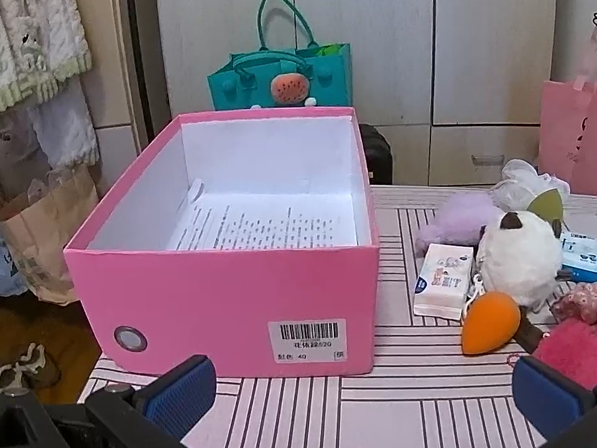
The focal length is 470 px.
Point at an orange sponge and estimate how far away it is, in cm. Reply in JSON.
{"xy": [493, 320], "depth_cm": 33.3}
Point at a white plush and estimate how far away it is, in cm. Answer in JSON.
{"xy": [520, 261], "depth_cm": 35.6}
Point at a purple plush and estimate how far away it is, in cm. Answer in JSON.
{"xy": [458, 222], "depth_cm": 44.2}
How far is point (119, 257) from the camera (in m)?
0.258
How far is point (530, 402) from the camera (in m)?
0.128
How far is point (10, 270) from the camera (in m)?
1.094
